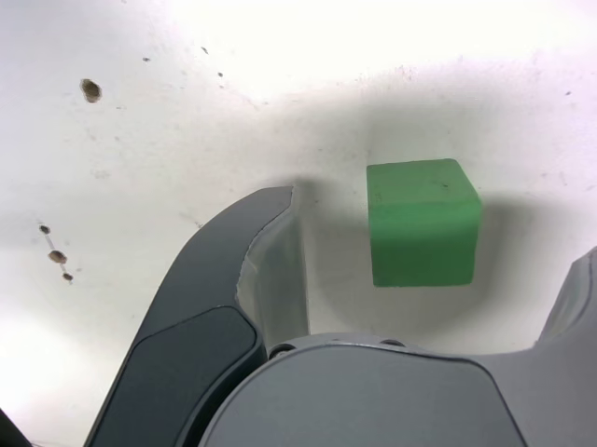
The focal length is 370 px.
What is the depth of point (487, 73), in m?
0.142
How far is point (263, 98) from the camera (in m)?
0.160
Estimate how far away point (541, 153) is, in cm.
15.4
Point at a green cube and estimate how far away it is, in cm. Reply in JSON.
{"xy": [423, 202], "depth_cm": 13.1}
